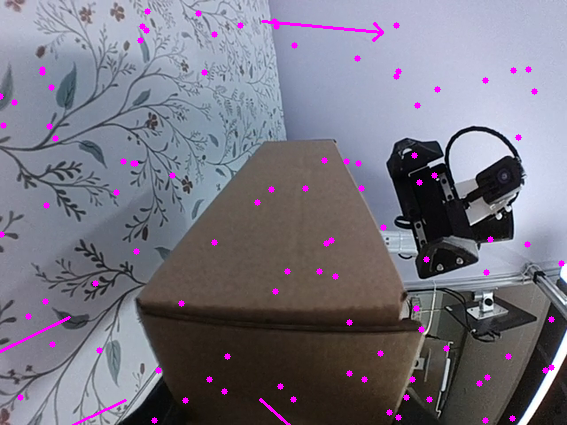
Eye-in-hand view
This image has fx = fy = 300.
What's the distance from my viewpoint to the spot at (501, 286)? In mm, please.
738
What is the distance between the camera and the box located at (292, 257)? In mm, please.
61
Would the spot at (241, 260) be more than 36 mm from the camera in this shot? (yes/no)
Yes
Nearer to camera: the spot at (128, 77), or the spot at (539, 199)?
spot at (128, 77)
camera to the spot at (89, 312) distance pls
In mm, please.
152
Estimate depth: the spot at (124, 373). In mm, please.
170
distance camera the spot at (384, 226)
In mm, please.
765
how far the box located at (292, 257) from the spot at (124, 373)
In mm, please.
189
